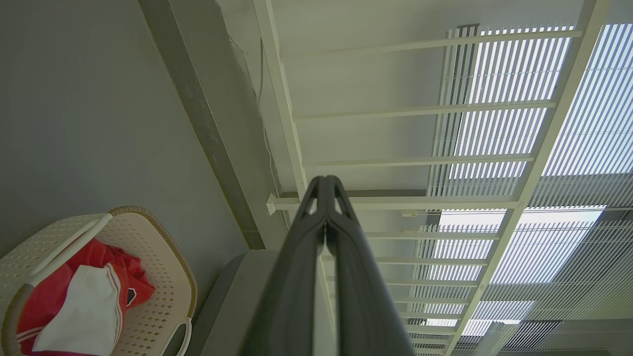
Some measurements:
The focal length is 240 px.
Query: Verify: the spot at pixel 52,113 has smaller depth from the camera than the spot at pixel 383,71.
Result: yes
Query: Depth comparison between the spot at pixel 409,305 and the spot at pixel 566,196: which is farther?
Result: the spot at pixel 409,305
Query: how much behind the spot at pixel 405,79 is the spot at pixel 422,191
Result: 18.5 cm
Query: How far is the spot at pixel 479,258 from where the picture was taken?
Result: 112.2 cm
